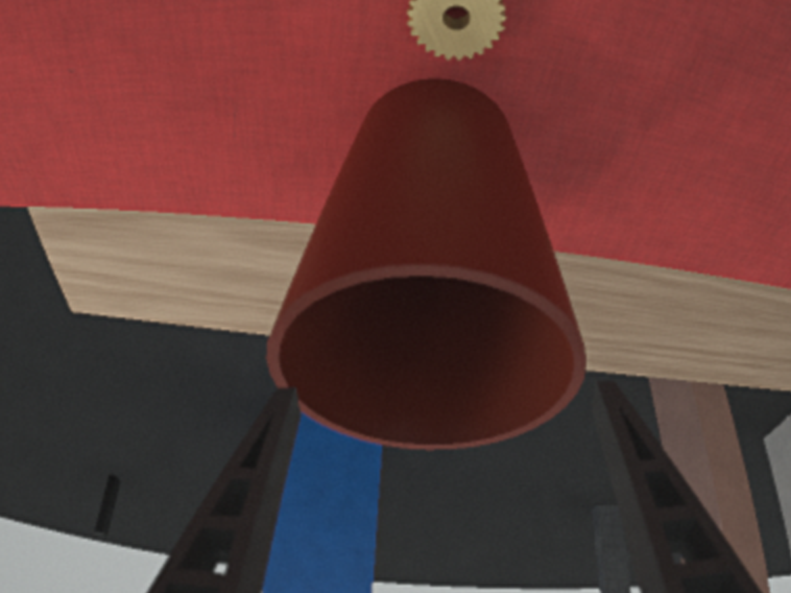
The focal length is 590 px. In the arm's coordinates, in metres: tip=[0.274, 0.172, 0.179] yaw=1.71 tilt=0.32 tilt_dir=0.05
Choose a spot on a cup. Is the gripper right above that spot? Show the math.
Cup: pixel (430, 330)
Where the gripper would land: (449, 142)
Error right in the picture: about -0.006 m
Error up in the picture: about -0.036 m
Picture right, in the arm's axes = (cos(yaw), sin(yaw)) = (cos(1.71), sin(1.71)) = (-0.139, 0.990)
Picture up, in the arm's axes = (-sin(yaw), cos(yaw)) = (-0.990, -0.139)
Move = error right * picture right + error up * picture up = -0.006 * (-0.139, 0.990) + (-0.036) * (-0.990, -0.139) = (0.036, -0.001) m
Target = tip + move = (0.274, 0.172) + (0.036, -0.001) = (0.310, 0.171) m
Length of the move = sqrt(0.036^2 + (-0.001)^2) = 0.036 m
Lined up (within 0.02 m)? 0.036 >= 0.02, so no
